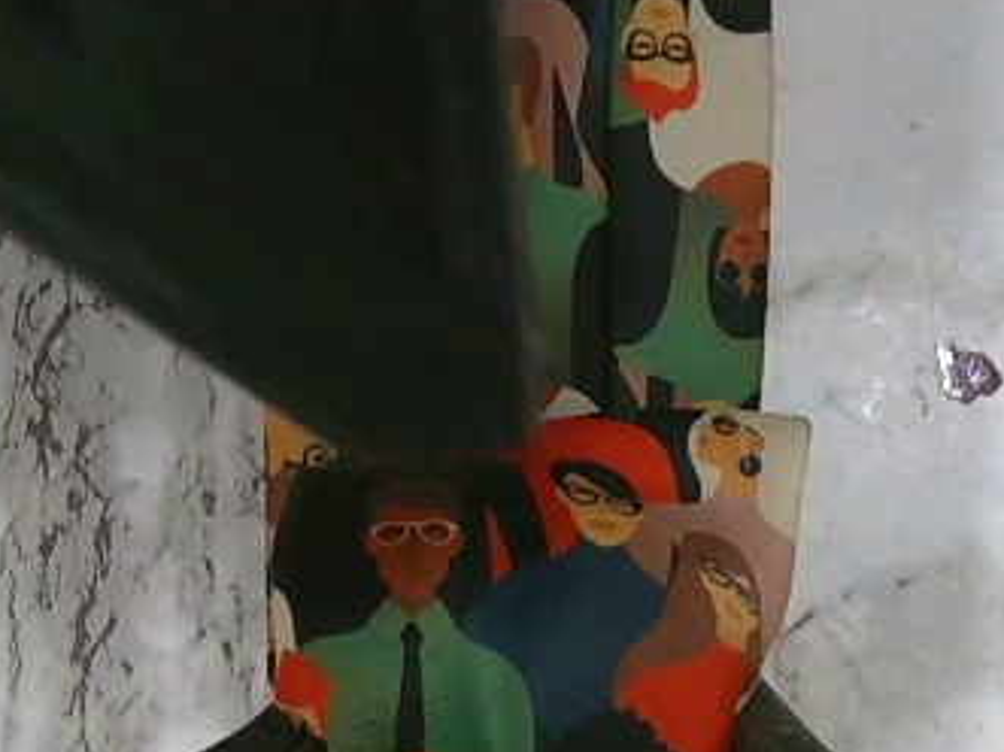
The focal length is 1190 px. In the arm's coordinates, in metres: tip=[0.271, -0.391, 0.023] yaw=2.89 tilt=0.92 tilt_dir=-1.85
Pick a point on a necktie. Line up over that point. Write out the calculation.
Necktie: pixel (407, 732)
Spot straight below the gripper: (551, 685)
Offset right in the picture ≈ -0.013 m
Offset up in the picture ≈ -0.001 m
Picture right, in the arm's axes = (cos(yaw), sin(yaw)) = (cos(2.89), sin(2.89)) = (-0.969, 0.249)
Picture up, in the arm's axes = (-sin(yaw), cos(yaw)) = (-0.249, -0.969)
Move = offset right × picture right + offset up × picture up = -0.013 × (-0.969, 0.249) + (-0.001) × (-0.249, -0.969) = (0.013, -0.002) m
Target = tip + move = (0.271, -0.391) + (0.013, -0.002) = (0.284, -0.393) m
Distance to move = √(0.013² + (-0.002)²) = 0.013 m
Lined up before the move (within 0.02 m)? 0.013 < 0.02, so yes
